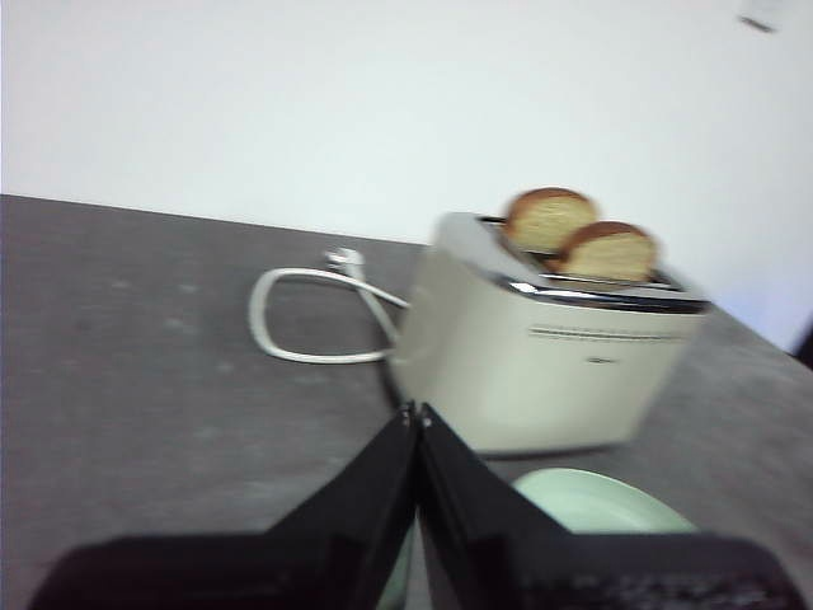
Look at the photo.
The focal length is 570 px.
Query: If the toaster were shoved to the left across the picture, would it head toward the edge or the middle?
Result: The middle
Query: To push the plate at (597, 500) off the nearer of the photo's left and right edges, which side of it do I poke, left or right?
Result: Left
